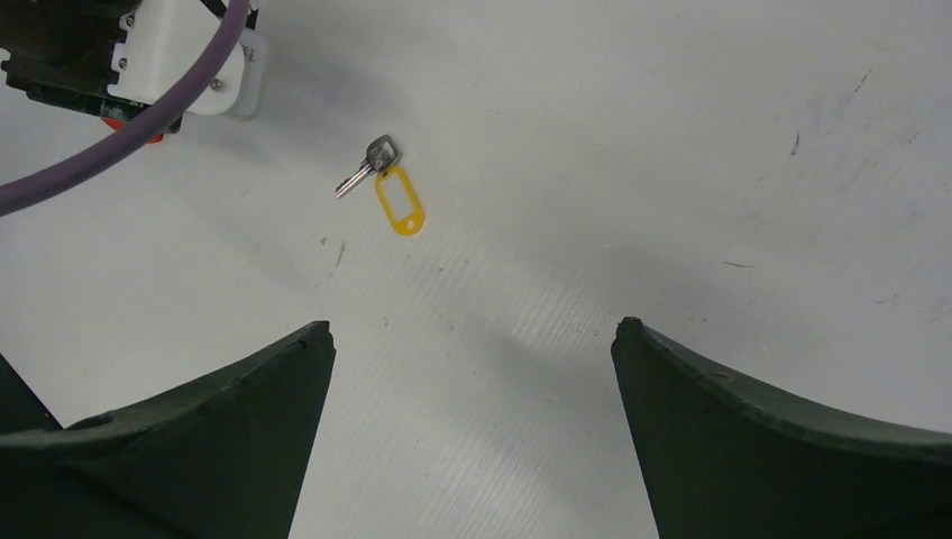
What's the horizontal offset of the silver key from the tool tip in this view (metres)? Round it.
From here, 0.06 m to the left.

How far is the yellow tag from my fingertips (metres)? Round it.
The gap is 0.17 m.

From the fingertips, how far forward (along the gripper axis) is the silver key (metres)? Round it.
0.18 m ahead.

